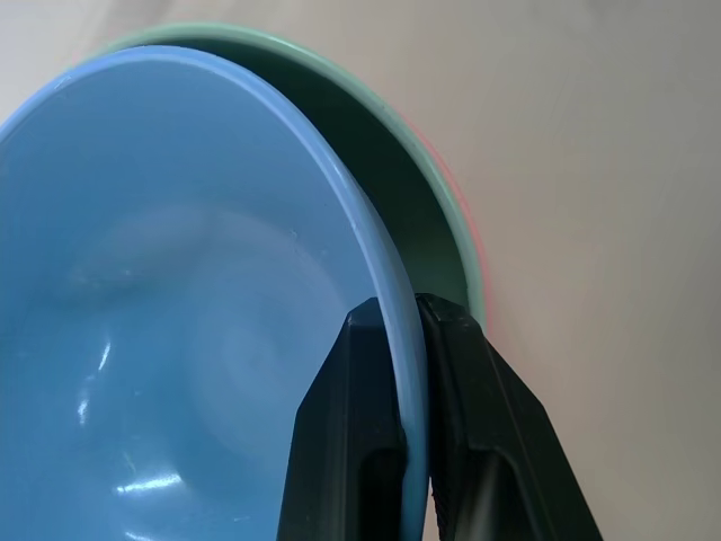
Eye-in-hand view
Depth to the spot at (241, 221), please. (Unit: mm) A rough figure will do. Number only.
125
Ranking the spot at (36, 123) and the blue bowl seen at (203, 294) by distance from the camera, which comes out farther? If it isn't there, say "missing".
blue bowl seen at (203, 294)
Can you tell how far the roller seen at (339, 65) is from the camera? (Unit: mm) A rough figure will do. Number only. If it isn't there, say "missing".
missing
